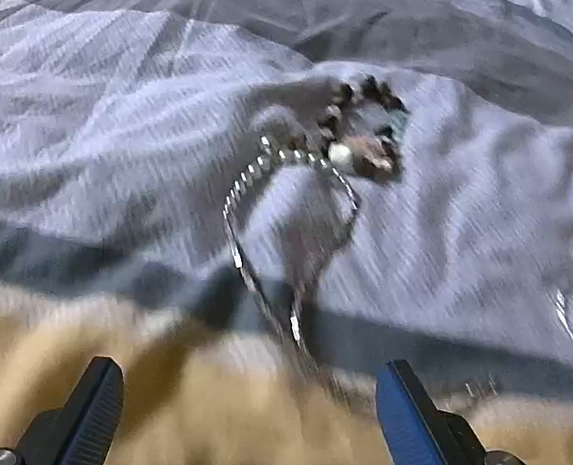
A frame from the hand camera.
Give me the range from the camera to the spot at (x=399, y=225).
Roughly 8.2 in.
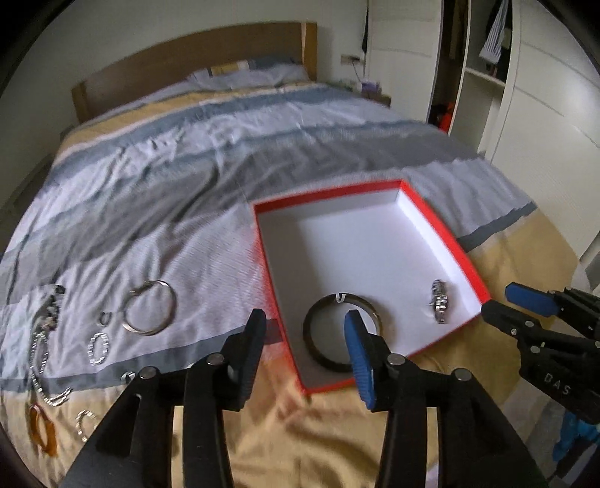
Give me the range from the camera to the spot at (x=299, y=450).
Roughly 5.2 in.
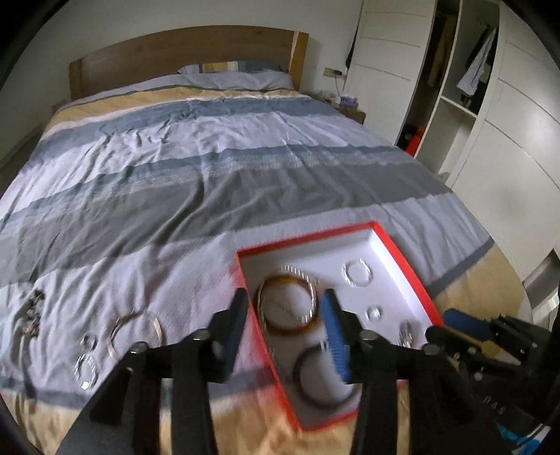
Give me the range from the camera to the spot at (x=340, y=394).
Roughly 7.0 in.
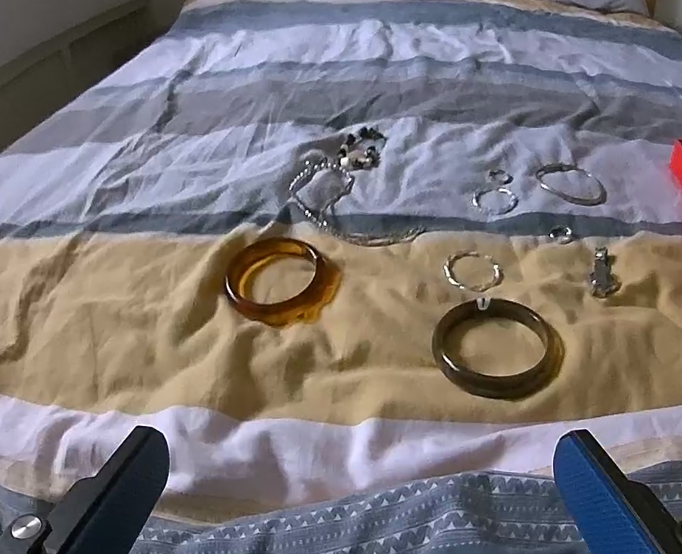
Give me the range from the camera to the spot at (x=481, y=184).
Roughly 15.7 in.
